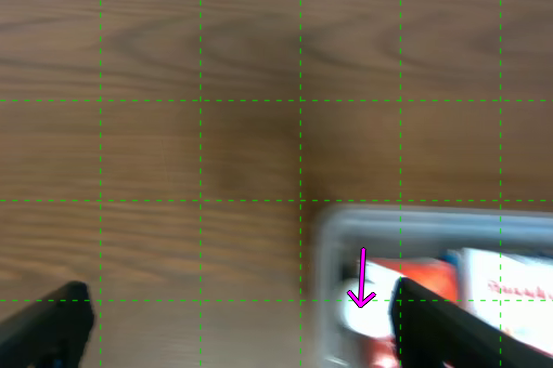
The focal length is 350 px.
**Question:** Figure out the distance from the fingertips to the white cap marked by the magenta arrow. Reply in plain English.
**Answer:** I estimate 0.217 m.

